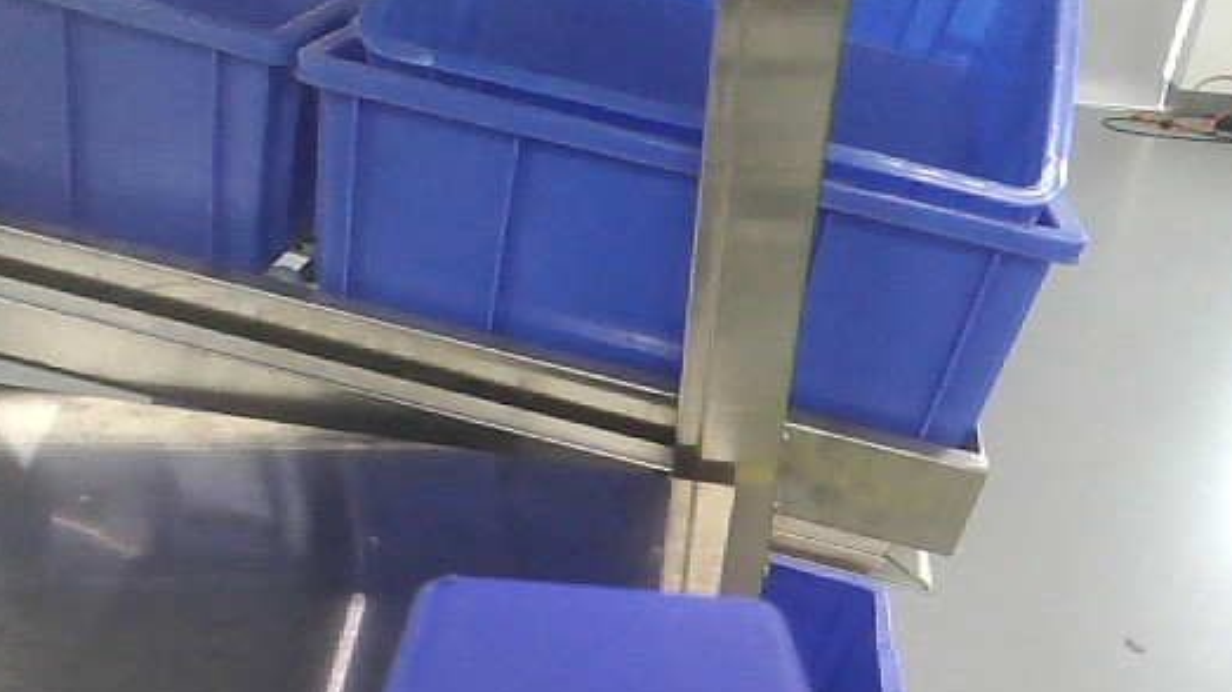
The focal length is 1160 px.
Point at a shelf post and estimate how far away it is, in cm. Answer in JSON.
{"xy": [764, 257], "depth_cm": 63.4}
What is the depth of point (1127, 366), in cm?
262.3
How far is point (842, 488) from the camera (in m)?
0.748
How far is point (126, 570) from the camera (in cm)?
58.9
